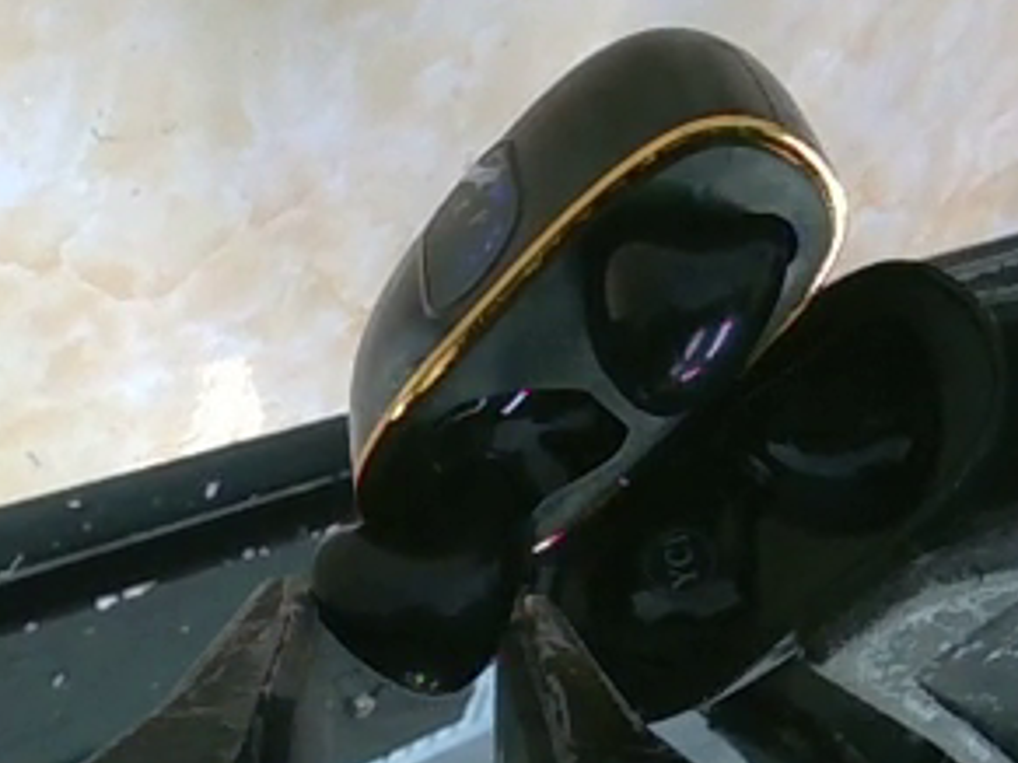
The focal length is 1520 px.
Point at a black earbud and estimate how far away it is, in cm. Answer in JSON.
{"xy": [620, 257], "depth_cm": 12.8}
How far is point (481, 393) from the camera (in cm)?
13.7
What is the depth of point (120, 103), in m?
0.319
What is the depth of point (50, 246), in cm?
32.8
